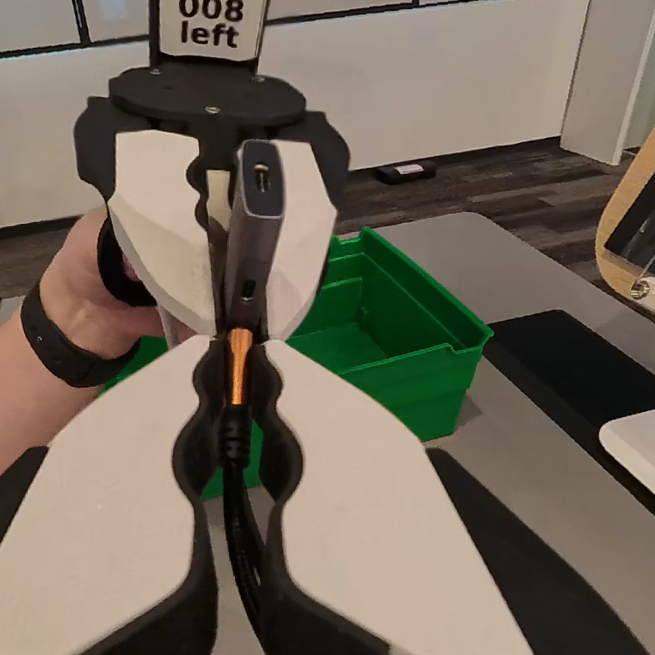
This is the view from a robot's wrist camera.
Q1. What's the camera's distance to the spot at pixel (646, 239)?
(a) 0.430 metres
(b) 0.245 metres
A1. (a) 0.430 metres

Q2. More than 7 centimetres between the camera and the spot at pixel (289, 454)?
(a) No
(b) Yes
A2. (b) Yes

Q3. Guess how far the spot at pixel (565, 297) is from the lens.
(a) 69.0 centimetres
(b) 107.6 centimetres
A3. (a) 69.0 centimetres

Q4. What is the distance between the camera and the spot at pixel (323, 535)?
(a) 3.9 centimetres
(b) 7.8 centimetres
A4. (b) 7.8 centimetres

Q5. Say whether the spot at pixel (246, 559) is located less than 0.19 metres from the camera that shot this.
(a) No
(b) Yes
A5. (b) Yes

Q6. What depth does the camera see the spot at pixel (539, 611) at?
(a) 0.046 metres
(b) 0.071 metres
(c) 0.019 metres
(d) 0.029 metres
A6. (b) 0.071 metres

